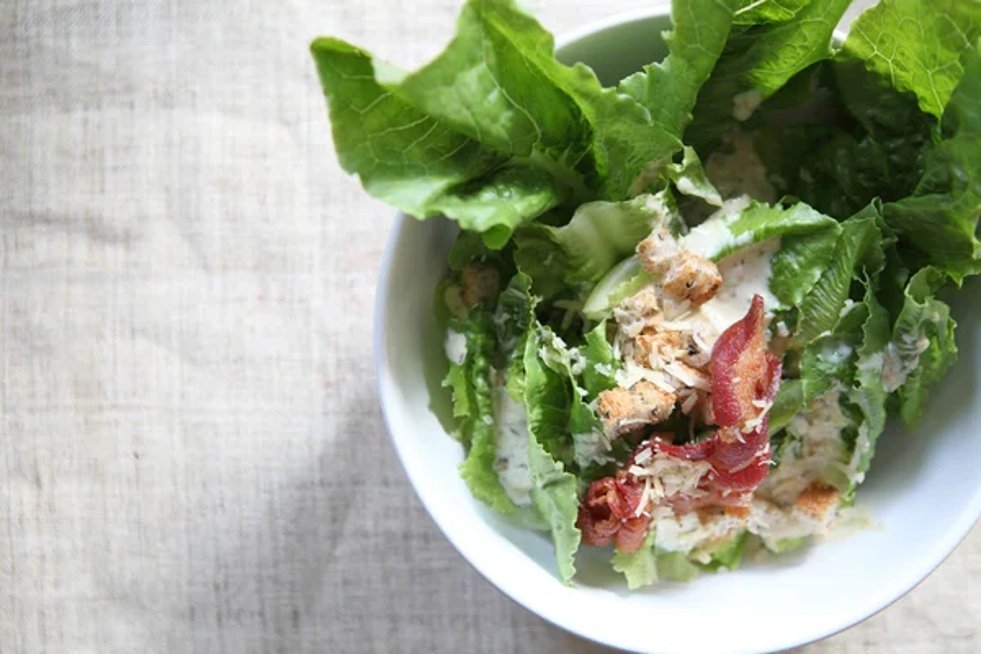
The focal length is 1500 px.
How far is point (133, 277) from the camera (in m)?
0.549
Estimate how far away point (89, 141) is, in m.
0.556
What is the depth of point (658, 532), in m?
0.460
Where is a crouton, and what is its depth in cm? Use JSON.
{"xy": [679, 268], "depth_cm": 43.7}
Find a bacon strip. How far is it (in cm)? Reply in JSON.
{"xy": [721, 450], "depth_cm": 43.5}
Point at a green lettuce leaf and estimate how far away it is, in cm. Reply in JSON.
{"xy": [550, 450], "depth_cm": 45.0}
